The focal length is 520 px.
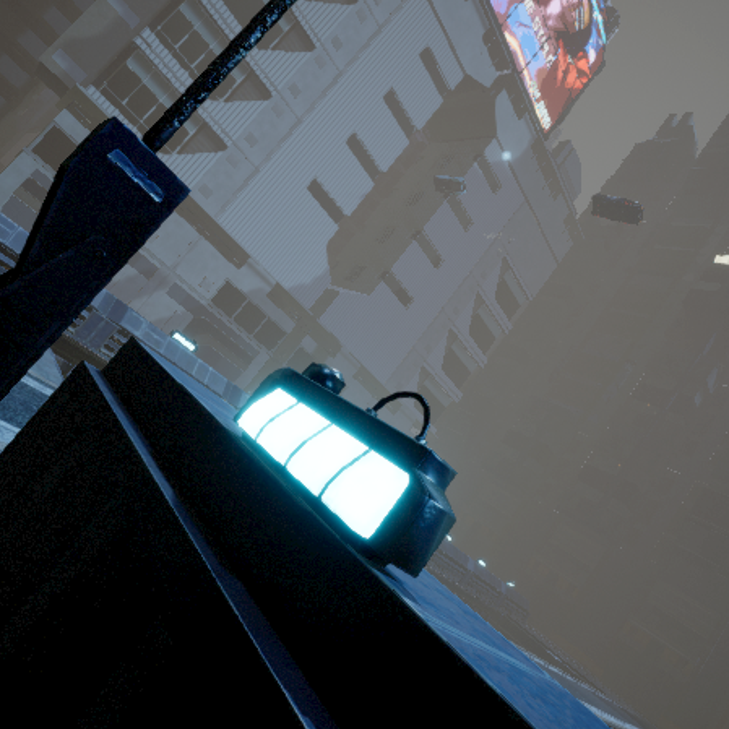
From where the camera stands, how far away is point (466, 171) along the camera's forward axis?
60.9m

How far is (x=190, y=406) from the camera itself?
9.75 ft

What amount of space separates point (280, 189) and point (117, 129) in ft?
160

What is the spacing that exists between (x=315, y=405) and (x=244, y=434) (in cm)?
43

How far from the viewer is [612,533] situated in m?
51.0

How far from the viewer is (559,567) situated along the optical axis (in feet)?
178

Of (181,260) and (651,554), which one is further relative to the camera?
(651,554)

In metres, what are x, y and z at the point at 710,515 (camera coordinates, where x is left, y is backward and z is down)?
(-33.53, -46.68, 14.69)

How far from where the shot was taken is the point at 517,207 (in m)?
66.3

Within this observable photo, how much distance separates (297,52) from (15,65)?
79.8 ft

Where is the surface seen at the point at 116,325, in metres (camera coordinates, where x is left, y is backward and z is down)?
(9.32, -20.73, -1.35)

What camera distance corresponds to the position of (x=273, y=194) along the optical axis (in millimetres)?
49414

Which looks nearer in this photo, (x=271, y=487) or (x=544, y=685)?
(x=544, y=685)

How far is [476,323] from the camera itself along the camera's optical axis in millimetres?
68423

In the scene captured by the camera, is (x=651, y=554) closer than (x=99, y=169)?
No

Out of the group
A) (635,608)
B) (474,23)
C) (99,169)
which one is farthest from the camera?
(474,23)

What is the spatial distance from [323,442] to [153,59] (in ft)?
160

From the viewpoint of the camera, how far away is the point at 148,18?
4417cm

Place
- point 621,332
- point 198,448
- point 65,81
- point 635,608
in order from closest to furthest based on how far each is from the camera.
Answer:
point 198,448 → point 65,81 → point 635,608 → point 621,332

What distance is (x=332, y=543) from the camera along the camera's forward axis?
5.66 feet

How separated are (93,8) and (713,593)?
232 feet

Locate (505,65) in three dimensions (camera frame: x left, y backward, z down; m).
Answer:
(-16.05, -60.26, -33.10)

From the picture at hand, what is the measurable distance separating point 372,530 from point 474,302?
67.6 m
